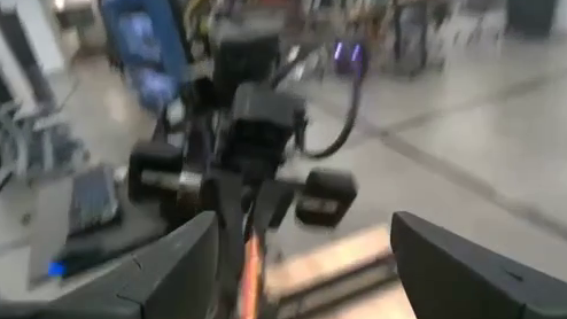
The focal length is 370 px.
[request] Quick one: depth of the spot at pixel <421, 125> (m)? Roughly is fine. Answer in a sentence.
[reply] Measured from the camera, the spot at pixel <421, 125> is 3.6 m away.
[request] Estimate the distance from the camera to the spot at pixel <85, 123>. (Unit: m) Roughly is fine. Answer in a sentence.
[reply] The spot at pixel <85, 123> is at a depth of 3.7 m.
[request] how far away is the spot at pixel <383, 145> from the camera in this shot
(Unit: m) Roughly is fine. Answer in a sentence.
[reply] The spot at pixel <383, 145> is at a depth of 3.4 m.
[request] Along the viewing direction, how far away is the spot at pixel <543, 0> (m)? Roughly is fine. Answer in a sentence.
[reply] Looking through the camera, the spot at pixel <543, 0> is about 4.9 m away.
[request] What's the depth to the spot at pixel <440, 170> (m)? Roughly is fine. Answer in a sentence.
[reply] The spot at pixel <440, 170> has a depth from the camera of 2.8 m.
